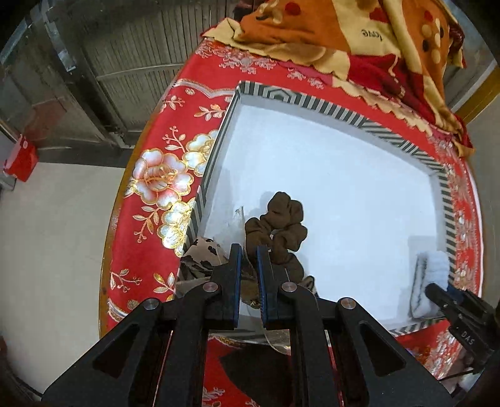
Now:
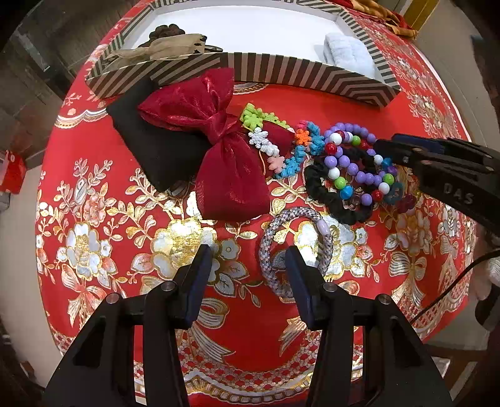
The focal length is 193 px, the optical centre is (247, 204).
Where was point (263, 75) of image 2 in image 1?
hidden
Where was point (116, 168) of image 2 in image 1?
[229, 395]
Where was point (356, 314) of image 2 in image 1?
on the gripper
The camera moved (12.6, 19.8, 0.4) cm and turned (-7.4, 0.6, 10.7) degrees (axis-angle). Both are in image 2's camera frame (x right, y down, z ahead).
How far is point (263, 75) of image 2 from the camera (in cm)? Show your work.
Match in image 1: hidden, so can't triangulate
Depth ≈ 14.3 cm
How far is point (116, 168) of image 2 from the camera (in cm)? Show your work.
Match in image 1: (229, 395)
Lens distortion: too large to triangulate
Depth ≈ 13.5 cm
